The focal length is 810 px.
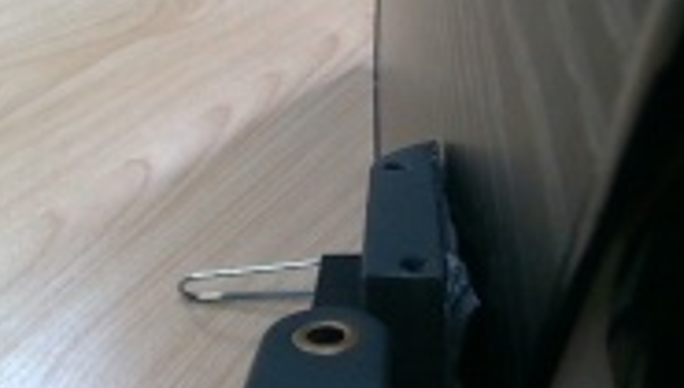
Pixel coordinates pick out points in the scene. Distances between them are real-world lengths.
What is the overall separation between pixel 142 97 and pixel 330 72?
94 mm

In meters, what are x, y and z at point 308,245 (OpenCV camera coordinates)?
(-0.013, 0.021, 0.324)

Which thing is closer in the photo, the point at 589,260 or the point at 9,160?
the point at 589,260

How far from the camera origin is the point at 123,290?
0.941 ft

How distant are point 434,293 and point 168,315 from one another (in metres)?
0.22

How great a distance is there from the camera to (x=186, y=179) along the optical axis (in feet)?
1.07

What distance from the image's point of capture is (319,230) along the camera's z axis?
0.33 metres

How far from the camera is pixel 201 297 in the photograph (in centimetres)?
29.3

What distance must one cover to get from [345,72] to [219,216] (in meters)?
0.12

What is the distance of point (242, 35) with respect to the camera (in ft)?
1.28

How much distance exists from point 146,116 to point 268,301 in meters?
0.10

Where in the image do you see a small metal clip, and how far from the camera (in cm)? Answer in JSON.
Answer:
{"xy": [245, 282], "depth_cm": 30.3}

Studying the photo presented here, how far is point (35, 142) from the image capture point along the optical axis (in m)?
0.31

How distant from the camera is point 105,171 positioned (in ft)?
1.04

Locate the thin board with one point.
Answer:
[515, 131]

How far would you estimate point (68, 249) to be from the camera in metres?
0.29

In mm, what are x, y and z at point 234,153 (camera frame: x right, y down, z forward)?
(-44, -17, 341)
